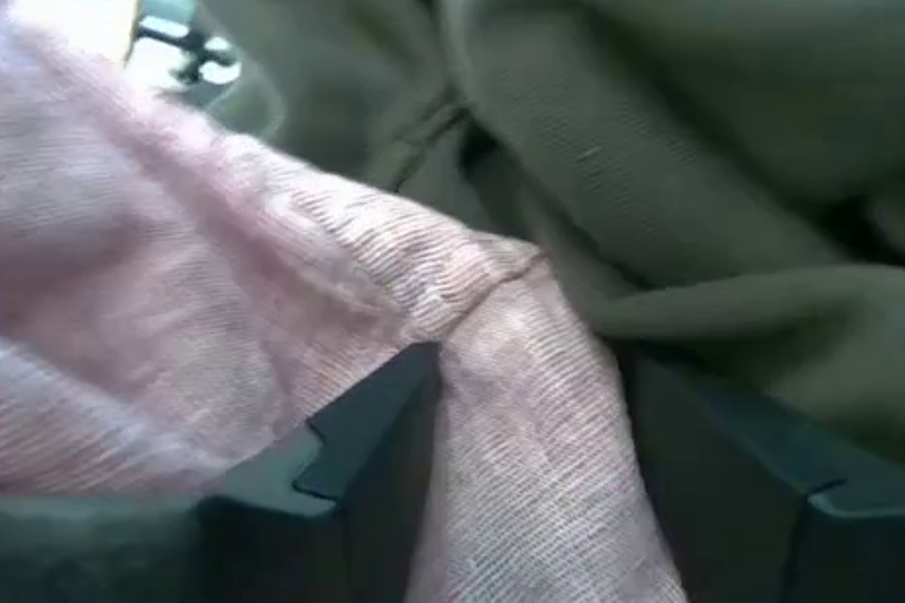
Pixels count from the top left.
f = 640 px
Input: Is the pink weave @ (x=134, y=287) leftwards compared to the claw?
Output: yes
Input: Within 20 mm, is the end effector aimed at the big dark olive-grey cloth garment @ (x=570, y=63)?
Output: no
